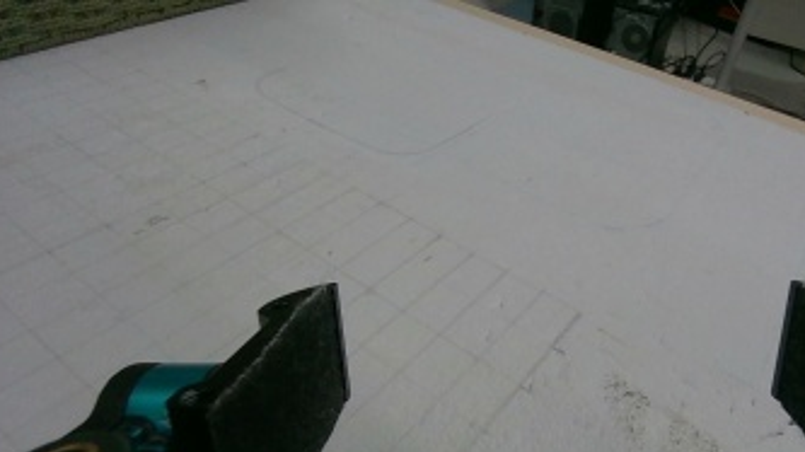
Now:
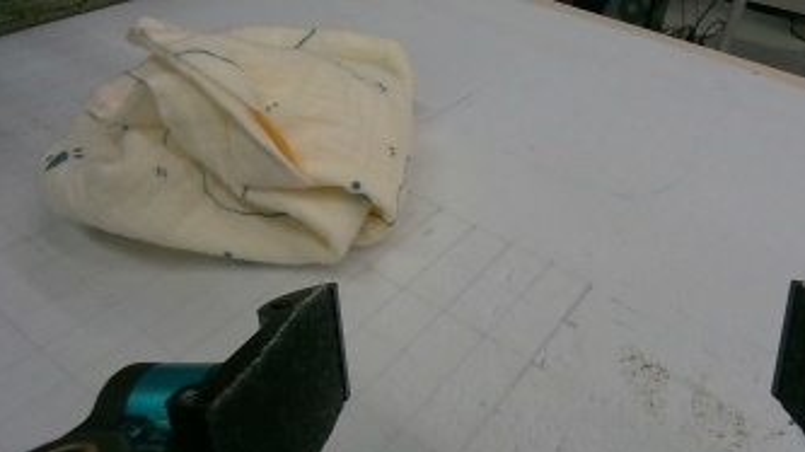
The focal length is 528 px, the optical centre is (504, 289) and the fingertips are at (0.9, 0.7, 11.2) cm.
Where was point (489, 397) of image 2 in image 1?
[479, 418]
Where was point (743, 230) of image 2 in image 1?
[726, 266]
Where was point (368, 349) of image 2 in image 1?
[367, 368]
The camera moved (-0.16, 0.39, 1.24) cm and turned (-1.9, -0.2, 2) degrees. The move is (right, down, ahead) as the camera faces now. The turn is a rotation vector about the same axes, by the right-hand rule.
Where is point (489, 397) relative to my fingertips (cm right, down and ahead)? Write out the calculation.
In image 1: (479, 418)
Lens distortion: small
With the camera's turn undone = (479, 418) rotated by (1.9, 0.2, -2) degrees = (485, 400)
Disparity in x = 485 - 489 = -4 px, too small to triangulate
Depth by eye ~ 17.6 cm
Right of the camera = (x - centre x) * depth / focal length = (489 - 504) * 17.6 / 528 = -0.5 cm
Down from the camera = (y - centre y) * depth / focal length = (397 - 289) * 17.6 / 528 = 3.6 cm
Offset = (right, down, depth) - fingertips = (-0.5, 3.6, 17.6) - (0.9, 0.7, 11.2) = (-1.4, 2.9, 6.4) cm
Between the fingers? no
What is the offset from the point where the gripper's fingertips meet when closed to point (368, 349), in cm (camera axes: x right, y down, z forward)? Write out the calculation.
In image 1: (367, 368)
Lens distortion: small
With the camera's turn undone = (367, 368) rotated by (1.9, 0.2, -2) degrees = (372, 355)
Disparity in y = 355 - 349 = 6 px, too small to triangulate
Depth by eye ~ 18.5 cm
Right of the camera = (x - centre x) * depth / focal length = (368 - 504) * 18.5 / 528 = -4.8 cm
Down from the camera = (y - centre y) * depth / focal length = (349 - 289) * 18.5 / 528 = 2.1 cm
Offset = (right, down, depth) - fingertips = (-4.8, 2.1, 18.5) - (0.9, 0.7, 11.2) = (-5.7, 1.4, 7.3) cm
Between the fingers? no
